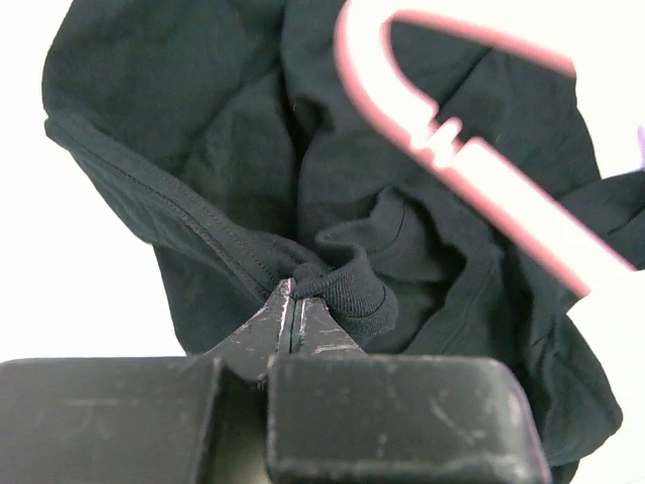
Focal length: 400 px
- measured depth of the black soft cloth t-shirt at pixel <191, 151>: 22.8 cm.
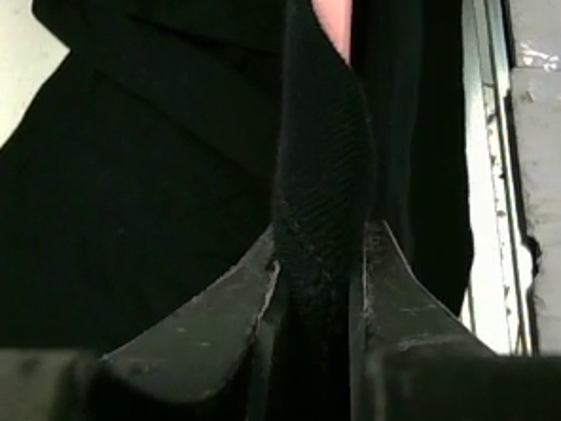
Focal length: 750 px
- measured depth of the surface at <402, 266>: 11.3 cm.
